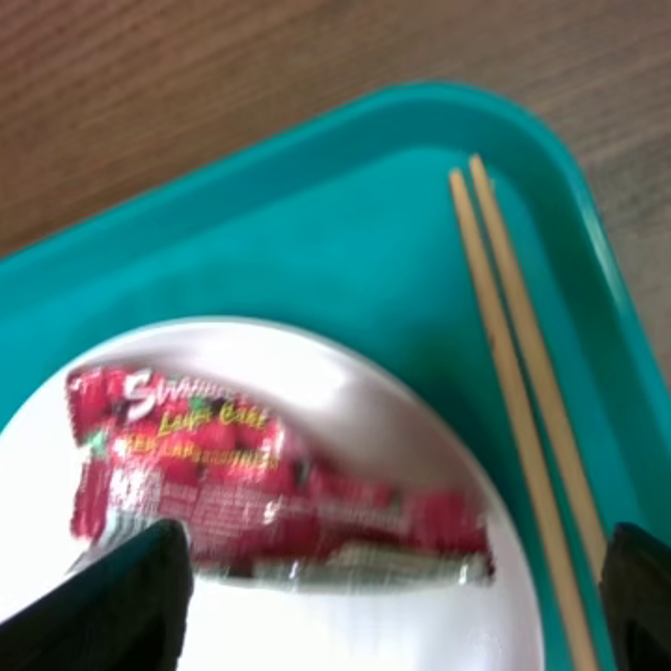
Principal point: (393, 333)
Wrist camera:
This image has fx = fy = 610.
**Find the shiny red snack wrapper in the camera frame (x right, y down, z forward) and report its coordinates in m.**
-0.058, 0.037, 0.178

